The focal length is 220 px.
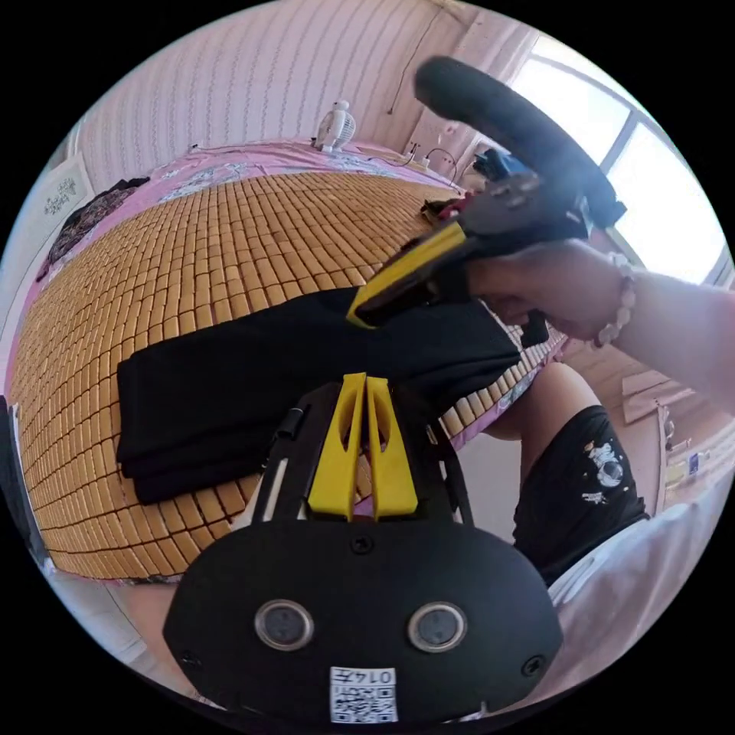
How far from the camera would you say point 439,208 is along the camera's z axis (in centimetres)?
45.4

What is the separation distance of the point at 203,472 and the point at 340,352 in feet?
0.605

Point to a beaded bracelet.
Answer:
[626,299]

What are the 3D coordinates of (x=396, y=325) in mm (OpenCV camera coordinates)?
(36, -64, 273)

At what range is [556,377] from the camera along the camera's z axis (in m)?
0.328

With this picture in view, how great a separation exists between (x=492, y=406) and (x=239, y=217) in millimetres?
584

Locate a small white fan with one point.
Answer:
[334,127]

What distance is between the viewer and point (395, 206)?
1.605 ft

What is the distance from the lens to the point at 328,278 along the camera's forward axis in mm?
293

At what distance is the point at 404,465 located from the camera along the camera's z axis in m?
0.073

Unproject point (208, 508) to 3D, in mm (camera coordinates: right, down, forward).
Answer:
(-146, 122, 139)

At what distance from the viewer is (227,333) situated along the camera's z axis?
0.696ft

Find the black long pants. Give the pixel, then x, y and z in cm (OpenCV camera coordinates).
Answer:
(307,383), at (-6.2, 0.9, 20.9)

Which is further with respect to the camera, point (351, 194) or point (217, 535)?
point (351, 194)

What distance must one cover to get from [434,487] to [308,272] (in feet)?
1.031

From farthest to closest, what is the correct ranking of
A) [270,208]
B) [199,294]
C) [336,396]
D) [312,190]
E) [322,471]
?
[312,190] > [270,208] > [199,294] > [336,396] > [322,471]

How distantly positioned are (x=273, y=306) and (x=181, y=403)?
0.155 m

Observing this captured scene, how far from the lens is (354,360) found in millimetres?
234

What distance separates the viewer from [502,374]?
296mm

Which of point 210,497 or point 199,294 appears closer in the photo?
point 210,497
